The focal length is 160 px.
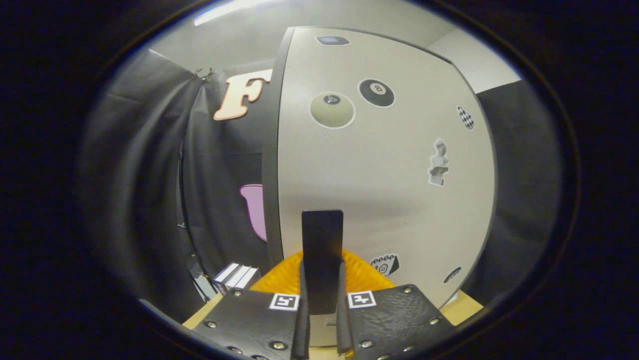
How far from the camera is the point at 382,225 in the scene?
169mm

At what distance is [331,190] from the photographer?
15.9 centimetres

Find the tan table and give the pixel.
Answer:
[462,310]

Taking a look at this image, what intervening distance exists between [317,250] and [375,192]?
9.1 cm

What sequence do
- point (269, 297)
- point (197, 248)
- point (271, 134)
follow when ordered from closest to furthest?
point (269, 297) → point (271, 134) → point (197, 248)

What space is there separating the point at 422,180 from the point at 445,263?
17.9 centimetres

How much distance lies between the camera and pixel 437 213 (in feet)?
0.579

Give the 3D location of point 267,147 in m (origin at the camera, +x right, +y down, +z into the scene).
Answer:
(-0.057, -0.044, 0.151)

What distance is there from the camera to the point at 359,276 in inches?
3.68

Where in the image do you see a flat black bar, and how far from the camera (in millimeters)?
[322, 255], 113 millimeters

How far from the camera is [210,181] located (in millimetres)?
536

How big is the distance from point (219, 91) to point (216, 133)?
292 mm

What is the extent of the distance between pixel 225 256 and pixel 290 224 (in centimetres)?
62.3

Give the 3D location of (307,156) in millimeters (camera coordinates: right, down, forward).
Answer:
(-17, -33, 155)

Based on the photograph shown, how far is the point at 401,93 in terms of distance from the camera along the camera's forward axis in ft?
0.529

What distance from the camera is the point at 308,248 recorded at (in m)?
0.113

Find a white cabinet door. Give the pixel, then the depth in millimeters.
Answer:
[389, 190], 167 millimeters

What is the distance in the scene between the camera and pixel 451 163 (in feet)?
0.580

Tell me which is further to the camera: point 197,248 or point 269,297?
point 197,248

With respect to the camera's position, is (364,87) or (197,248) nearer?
(364,87)
